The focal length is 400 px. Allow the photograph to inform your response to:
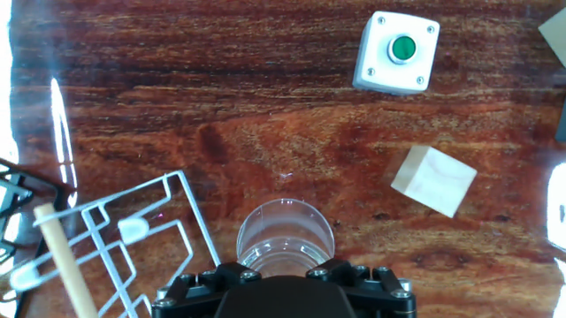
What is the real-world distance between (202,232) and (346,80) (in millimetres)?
264

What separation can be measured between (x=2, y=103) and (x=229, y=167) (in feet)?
0.989

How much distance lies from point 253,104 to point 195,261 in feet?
0.708

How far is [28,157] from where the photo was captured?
0.514m

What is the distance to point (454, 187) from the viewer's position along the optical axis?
44.5cm

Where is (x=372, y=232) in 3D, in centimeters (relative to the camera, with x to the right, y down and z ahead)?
(11.1, 8.7, 51.3)

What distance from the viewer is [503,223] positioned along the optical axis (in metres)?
0.509

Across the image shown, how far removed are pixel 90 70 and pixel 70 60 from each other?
1.11 inches

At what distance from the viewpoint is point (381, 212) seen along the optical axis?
1.677ft

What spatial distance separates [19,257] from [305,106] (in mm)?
424

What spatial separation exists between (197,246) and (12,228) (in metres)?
0.244

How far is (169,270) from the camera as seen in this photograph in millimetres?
522

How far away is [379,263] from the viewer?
1.692 ft

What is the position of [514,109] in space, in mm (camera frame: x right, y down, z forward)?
(283, -68, 498)

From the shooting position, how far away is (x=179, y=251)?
52.0 centimetres

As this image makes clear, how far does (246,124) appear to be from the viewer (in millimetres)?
506

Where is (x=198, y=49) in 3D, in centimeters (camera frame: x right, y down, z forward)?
(-11.0, -14.5, 50.0)

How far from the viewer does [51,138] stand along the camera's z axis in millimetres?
512
